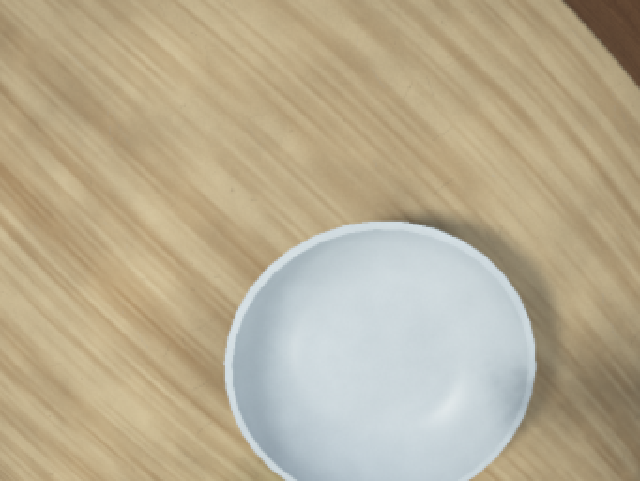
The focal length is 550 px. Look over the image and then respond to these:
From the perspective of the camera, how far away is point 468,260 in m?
0.20

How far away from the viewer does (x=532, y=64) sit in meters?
0.21

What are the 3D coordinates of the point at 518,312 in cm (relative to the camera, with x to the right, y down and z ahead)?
(7.7, 2.7, 19.9)

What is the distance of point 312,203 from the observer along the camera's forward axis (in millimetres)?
228

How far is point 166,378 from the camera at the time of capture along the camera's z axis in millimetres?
246

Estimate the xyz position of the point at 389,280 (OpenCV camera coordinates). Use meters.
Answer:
(0.029, 0.017, 0.228)

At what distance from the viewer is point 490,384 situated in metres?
0.22

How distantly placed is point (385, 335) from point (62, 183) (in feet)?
0.53

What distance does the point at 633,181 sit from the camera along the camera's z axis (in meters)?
0.22

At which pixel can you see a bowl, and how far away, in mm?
(380, 363), 234 mm

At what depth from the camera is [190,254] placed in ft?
0.77

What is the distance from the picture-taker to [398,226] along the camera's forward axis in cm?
19.6
